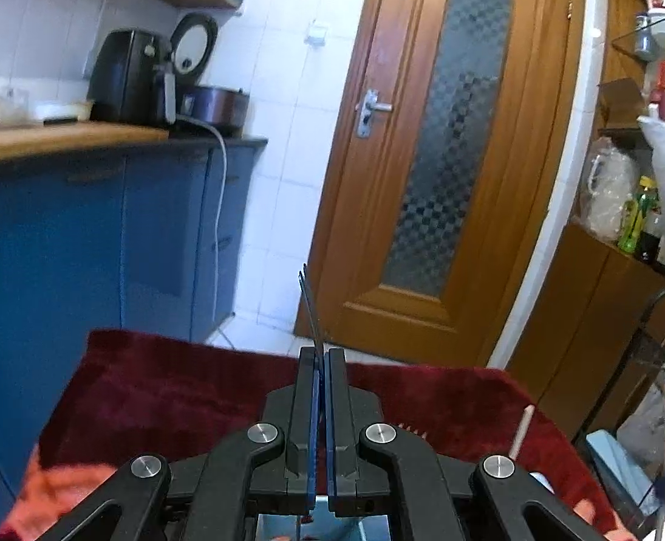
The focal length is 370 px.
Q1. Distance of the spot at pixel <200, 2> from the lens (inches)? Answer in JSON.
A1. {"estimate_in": 44.3}

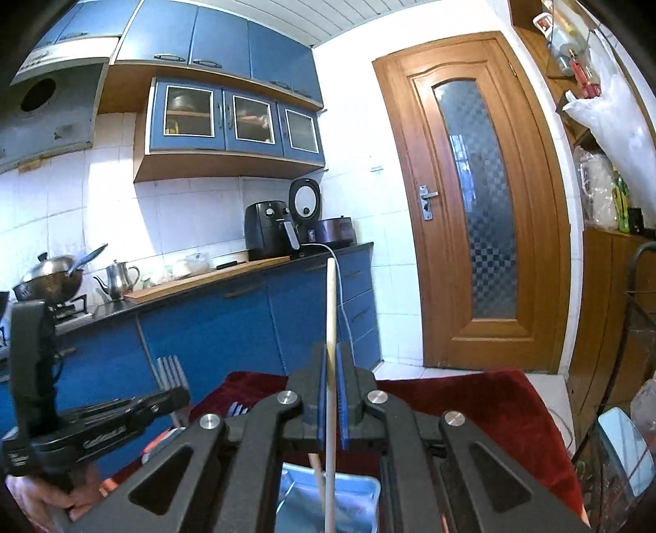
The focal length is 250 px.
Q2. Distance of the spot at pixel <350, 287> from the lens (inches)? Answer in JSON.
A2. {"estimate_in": 51.8}

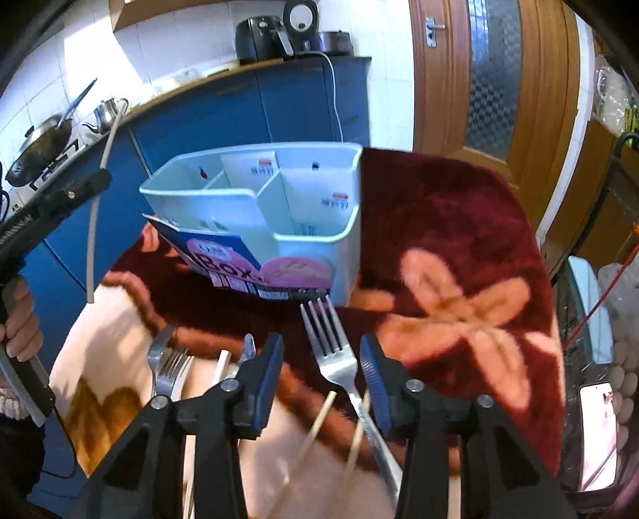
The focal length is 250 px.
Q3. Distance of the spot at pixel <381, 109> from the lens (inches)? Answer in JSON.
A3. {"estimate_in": 45.8}

